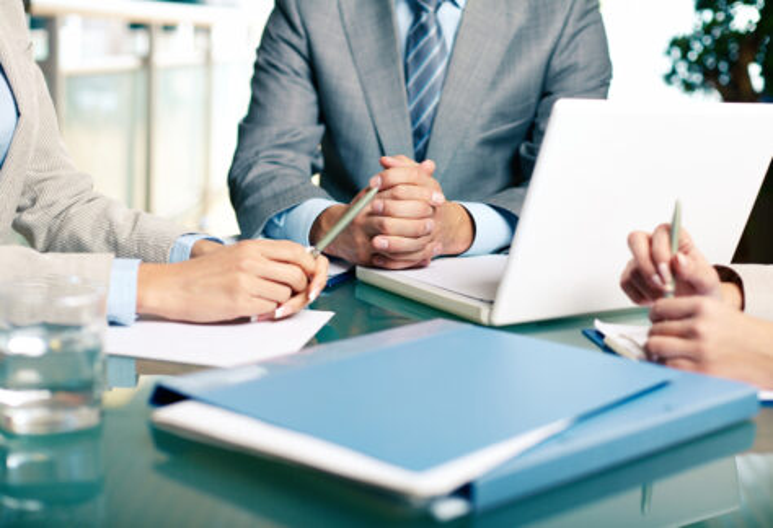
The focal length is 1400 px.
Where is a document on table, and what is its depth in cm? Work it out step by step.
Pixel: (216, 339)
Edges: (105, 346), (331, 316)
Size in the image = √((331 - 105)² + (346 - 316)²) = 228 px
Physical size ≈ 20.7 cm
Depth = focal length · physical size / size in the image = 1400 · 20.7 / 228 = 127.1 cm
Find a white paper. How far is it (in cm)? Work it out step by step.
Pixel: (340, 455)
Edges: (154, 419), (565, 429)
Size in the image = √((565 - 154)² + (429 - 419)²) = 411 px
Physical size ≈ 27.0 cm
Depth = focal length · physical size / size in the image = 1400 · 27.0 / 411 = 92.0 cm
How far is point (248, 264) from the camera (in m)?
1.368
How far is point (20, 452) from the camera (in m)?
0.981
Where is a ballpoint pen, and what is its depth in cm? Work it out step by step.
Pixel: (674, 243)
Edges: (671, 295), (677, 201)
Size in the image = √((677 - 671)² + (295 - 201)²) = 94 px
Physical size ≈ 8.5 cm
Depth = focal length · physical size / size in the image = 1400 · 8.5 / 94 = 126.6 cm
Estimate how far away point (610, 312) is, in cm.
146.3
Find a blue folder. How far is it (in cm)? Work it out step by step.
Pixel: (472, 400)
Edges: (159, 385), (750, 414)
Size in the image = √((750 - 159)² + (414 - 385)²) = 592 px
Physical size ≈ 42.6 cm
Depth = focal length · physical size / size in the image = 1400 · 42.6 / 592 = 100.7 cm
